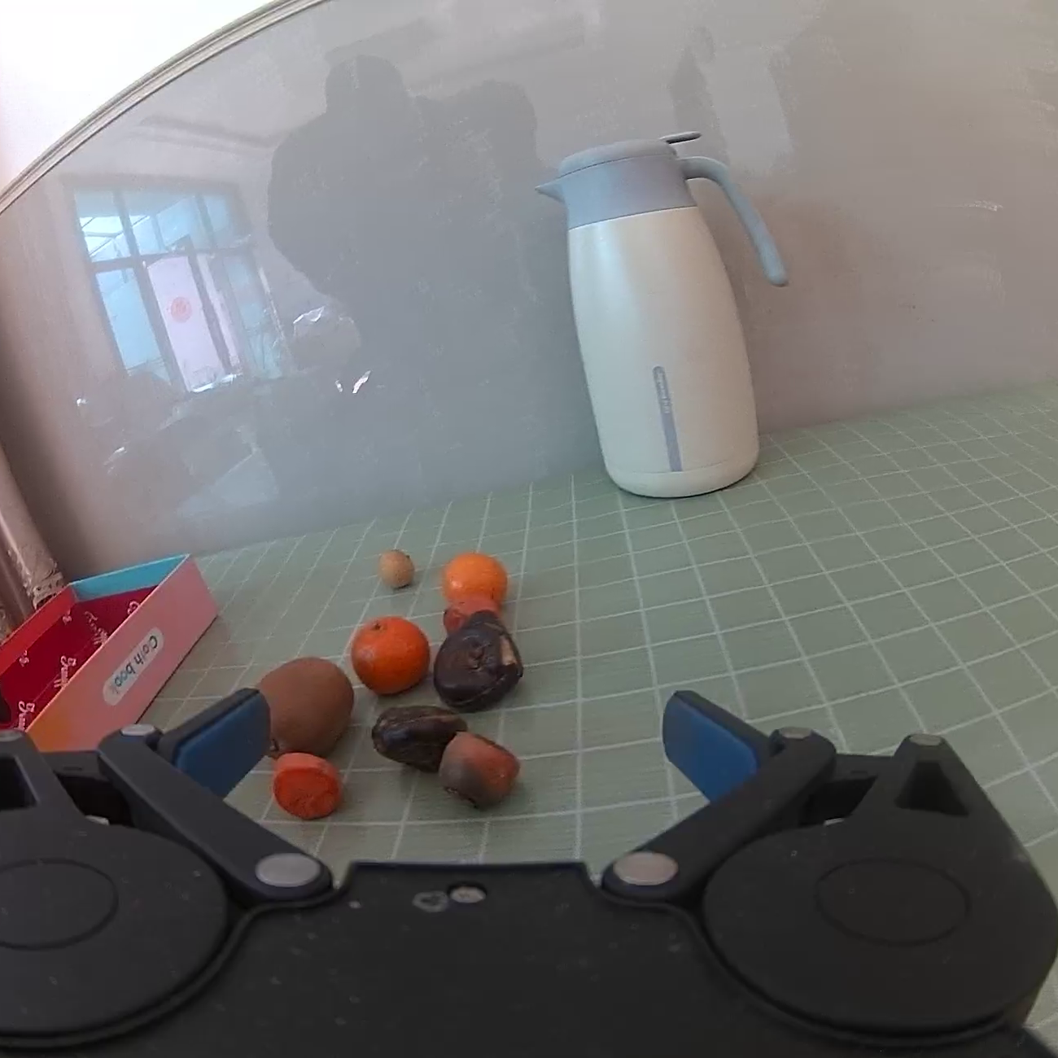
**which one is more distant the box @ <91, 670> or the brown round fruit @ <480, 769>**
the box

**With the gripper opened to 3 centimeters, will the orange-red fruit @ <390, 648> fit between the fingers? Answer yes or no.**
no

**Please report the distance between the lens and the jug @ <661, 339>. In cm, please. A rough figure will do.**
38 centimeters

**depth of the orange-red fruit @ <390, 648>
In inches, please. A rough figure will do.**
12 inches

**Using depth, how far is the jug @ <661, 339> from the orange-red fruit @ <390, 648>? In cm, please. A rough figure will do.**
27 centimeters

